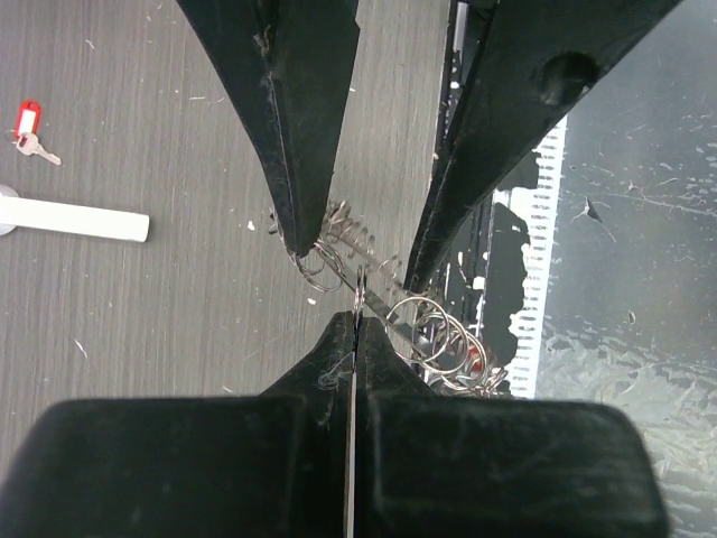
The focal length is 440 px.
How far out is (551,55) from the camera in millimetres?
62

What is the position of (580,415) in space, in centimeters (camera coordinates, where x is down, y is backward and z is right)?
(1.1, -3.4, 1.8)

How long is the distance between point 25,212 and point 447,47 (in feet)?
1.607

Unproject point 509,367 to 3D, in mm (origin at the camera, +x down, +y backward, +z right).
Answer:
(104, -476, 164)

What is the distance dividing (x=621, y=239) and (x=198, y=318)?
469 mm

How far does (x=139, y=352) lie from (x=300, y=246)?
443 millimetres

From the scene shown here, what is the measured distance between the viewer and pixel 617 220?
1.531 feet

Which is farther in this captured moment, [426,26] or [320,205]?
[426,26]

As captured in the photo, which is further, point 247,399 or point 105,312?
point 105,312

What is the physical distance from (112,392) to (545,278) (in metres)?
0.499

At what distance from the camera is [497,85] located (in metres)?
0.069

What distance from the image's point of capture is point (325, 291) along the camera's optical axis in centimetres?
48.3

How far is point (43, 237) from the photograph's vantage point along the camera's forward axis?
0.493 metres

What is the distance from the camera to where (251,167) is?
48.2 centimetres

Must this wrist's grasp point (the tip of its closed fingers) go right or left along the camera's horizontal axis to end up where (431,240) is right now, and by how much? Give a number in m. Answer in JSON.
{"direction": "right", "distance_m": 0.020}

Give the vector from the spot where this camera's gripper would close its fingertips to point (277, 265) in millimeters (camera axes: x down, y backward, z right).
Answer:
(-23, -335, -87)

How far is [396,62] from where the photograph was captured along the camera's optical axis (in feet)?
1.552

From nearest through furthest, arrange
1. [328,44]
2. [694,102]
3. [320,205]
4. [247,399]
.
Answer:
[247,399] → [328,44] → [320,205] → [694,102]

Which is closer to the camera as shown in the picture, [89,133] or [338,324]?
[338,324]

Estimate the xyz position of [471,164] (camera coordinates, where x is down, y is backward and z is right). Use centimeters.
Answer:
(-2.1, -8.5, 2.2)

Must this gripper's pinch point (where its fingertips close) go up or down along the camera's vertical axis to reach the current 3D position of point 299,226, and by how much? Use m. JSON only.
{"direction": "up", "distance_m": 0.029}

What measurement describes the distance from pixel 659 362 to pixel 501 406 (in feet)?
1.778

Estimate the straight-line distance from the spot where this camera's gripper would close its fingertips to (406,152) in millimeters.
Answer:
361

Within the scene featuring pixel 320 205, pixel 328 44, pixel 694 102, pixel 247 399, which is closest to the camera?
pixel 247 399

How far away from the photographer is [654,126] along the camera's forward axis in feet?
1.517

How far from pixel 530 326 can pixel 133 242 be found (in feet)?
1.468

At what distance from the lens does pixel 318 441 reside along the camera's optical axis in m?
0.048
